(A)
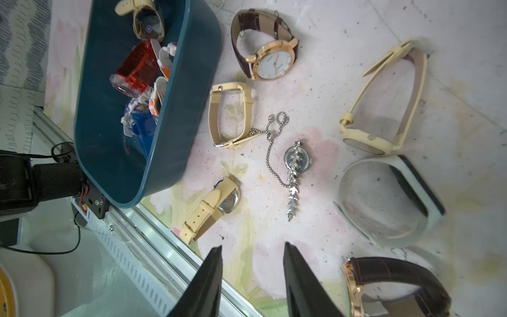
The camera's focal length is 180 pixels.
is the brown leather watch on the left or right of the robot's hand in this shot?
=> right
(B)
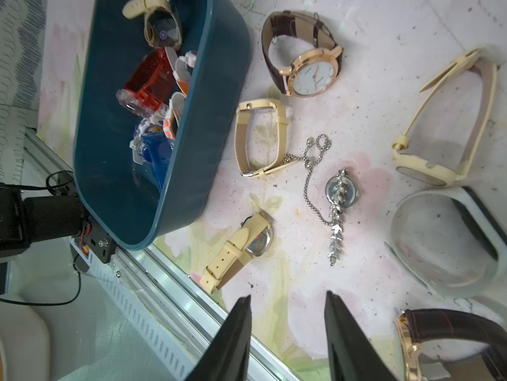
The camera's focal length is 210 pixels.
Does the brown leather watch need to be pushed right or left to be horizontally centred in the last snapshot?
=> left
